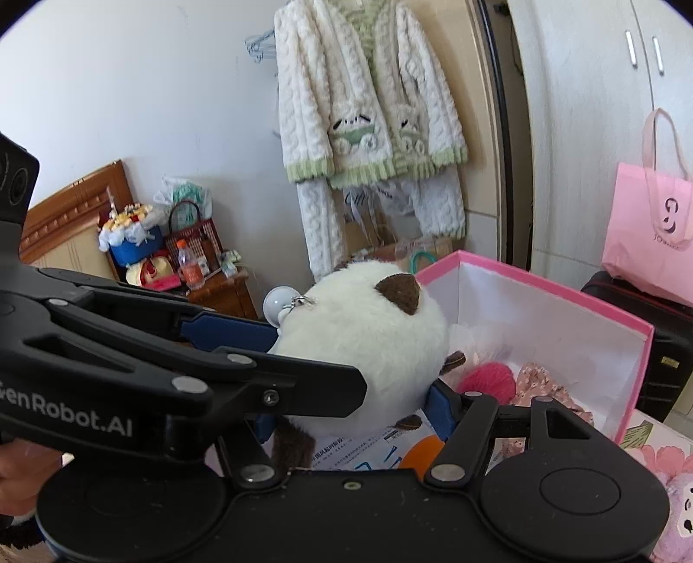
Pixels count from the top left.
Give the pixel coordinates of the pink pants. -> I'd need a view that shows the pink pants, and this one doesn't.
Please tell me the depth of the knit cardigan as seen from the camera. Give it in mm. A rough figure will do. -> I'd say 730 mm.
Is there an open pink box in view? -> Yes
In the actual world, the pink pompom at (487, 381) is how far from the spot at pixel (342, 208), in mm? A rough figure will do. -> 806 mm
